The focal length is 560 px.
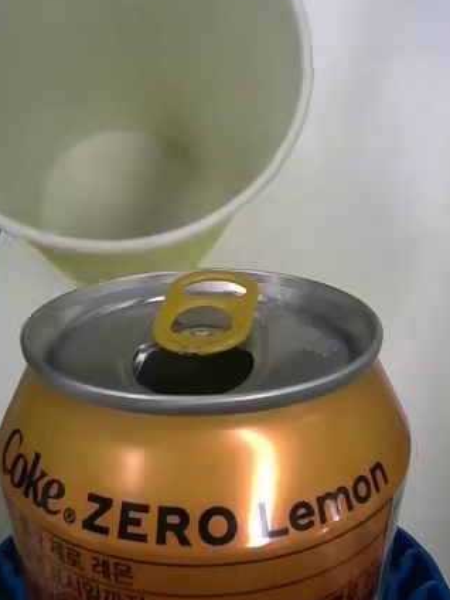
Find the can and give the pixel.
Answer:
(207, 511)

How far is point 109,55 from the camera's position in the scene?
1.381 ft

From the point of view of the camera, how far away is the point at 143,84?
451mm

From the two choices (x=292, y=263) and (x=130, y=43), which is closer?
(x=130, y=43)

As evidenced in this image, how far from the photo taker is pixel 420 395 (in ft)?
1.692

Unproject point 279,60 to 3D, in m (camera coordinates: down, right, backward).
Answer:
(-0.133, 0.030, -0.321)

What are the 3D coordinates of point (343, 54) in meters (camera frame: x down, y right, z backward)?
(-0.247, 0.119, -0.583)

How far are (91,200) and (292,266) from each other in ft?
0.634

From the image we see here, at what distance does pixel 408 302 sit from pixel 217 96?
0.862ft

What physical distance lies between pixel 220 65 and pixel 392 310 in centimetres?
27.4

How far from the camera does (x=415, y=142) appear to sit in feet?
1.877

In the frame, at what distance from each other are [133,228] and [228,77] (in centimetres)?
16.9

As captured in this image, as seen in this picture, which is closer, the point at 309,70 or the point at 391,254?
the point at 309,70

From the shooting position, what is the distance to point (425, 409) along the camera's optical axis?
1.684ft

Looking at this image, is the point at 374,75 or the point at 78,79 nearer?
the point at 78,79

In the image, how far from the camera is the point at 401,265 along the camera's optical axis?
0.541 meters

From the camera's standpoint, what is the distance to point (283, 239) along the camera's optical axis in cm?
53.1

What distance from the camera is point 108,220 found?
503 mm
